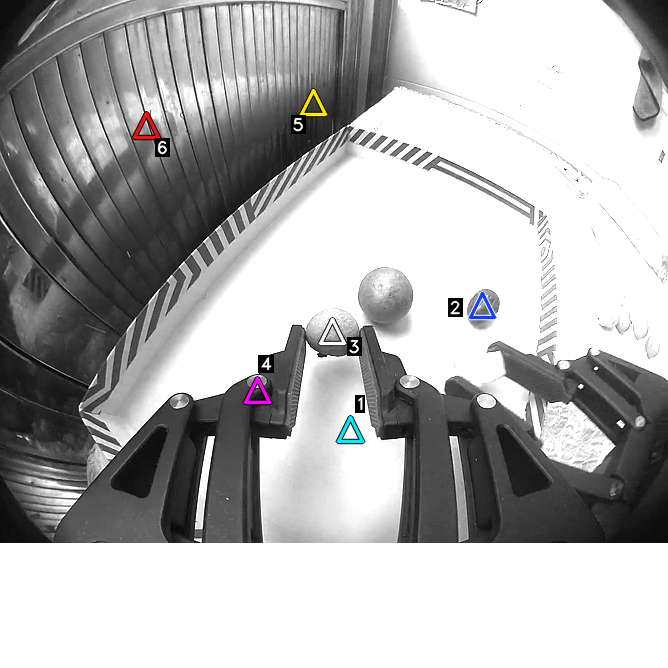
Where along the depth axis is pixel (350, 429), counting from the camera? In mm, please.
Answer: about 119 mm
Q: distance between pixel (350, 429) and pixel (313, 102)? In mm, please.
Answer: about 523 mm
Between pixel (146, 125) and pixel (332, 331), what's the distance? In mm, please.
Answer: about 237 mm
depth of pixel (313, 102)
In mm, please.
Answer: about 427 mm
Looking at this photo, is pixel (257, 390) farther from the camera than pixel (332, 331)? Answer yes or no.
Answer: no
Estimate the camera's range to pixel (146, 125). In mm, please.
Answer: about 161 mm
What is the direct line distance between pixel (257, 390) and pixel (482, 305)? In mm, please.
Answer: about 143 mm
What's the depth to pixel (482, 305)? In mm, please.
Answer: about 146 mm
